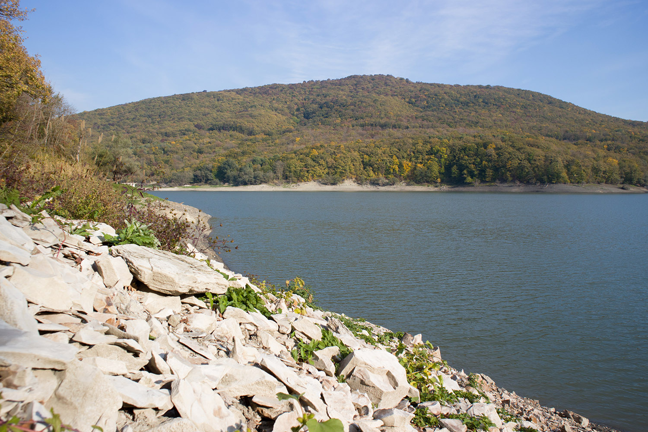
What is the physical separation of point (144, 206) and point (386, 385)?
7094 millimetres

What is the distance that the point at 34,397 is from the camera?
195 cm

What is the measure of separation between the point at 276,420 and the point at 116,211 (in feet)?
18.9

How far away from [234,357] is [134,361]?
1.00 m

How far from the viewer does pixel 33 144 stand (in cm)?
1210

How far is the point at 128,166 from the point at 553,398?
89.5 feet

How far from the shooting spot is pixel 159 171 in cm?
873

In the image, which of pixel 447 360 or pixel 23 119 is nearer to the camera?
pixel 447 360

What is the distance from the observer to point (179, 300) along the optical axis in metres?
4.47

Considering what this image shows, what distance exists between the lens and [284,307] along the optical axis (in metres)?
5.75

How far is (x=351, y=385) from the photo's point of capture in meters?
4.00

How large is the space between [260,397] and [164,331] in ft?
3.93

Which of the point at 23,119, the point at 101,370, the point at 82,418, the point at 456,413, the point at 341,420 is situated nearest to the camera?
the point at 82,418

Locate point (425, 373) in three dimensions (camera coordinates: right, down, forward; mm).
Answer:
(1410, 2197, 5047)

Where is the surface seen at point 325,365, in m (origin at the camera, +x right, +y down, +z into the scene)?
(0.02, 1.65, 4.00)

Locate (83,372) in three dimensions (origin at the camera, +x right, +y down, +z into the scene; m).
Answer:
(-1.42, 0.93, 2.14)

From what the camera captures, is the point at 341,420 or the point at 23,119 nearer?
the point at 341,420

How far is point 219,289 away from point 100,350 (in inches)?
85.7

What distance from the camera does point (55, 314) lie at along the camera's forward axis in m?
2.98

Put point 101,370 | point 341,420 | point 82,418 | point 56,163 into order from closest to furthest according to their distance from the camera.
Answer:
1. point 82,418
2. point 101,370
3. point 341,420
4. point 56,163

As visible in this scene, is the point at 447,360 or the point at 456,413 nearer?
the point at 456,413

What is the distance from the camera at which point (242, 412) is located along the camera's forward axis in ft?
9.51

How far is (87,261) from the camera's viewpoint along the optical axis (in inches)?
169
